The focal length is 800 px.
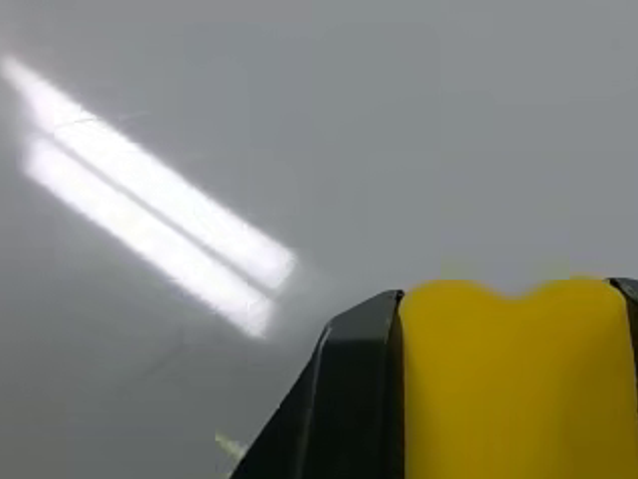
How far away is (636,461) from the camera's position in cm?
8.1

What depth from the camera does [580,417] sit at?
0.280ft

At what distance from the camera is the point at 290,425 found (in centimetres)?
7.2

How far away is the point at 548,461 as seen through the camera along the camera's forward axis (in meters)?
0.08

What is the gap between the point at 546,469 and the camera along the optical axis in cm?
8.2

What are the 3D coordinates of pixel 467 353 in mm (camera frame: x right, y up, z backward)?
(17, -13, -91)

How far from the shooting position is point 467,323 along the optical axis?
9.4cm

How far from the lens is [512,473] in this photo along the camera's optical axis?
82 mm

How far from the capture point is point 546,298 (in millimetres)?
97

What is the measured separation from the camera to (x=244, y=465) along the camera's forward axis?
7.0cm
